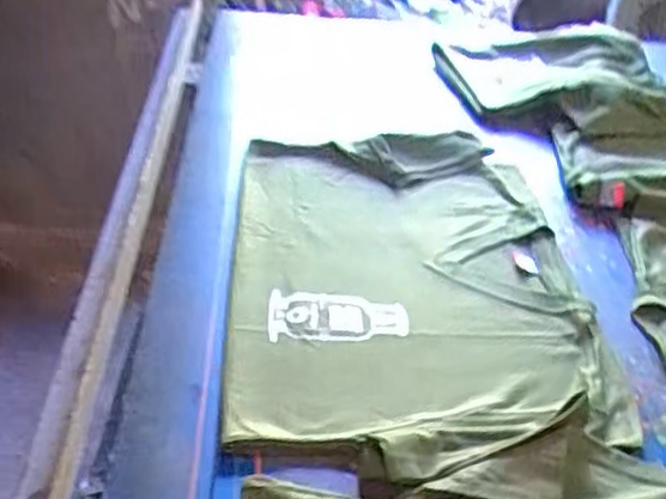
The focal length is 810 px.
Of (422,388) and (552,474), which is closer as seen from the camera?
(552,474)

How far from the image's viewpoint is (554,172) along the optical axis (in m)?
1.033

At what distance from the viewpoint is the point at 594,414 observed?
647mm

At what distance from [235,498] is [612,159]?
69.0 cm

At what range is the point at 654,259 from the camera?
2.808ft

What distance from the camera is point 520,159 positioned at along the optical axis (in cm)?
103.5

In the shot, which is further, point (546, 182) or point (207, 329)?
point (546, 182)

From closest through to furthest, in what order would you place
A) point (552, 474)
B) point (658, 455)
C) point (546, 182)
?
1. point (552, 474)
2. point (658, 455)
3. point (546, 182)

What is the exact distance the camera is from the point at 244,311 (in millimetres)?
744

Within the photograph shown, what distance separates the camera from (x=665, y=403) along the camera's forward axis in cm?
68.4

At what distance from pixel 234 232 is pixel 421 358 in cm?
26.0

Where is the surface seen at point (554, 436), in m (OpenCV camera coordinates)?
(0.166, 0.141, 0.593)

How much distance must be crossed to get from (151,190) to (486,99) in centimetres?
49.1

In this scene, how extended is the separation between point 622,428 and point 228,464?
0.321 meters

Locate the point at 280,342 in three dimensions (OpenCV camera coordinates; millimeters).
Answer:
(-46, 84, 728)

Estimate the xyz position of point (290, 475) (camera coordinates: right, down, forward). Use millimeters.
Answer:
(-31, 167, 594)

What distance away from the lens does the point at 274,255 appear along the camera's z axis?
32.97 inches

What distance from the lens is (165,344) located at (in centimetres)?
71.3

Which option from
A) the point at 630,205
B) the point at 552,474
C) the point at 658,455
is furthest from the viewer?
the point at 630,205

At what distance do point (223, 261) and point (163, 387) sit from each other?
17.0 centimetres

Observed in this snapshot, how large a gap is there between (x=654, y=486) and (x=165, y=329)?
429mm

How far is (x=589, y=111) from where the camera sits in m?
1.083

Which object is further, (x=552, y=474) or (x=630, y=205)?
(x=630, y=205)
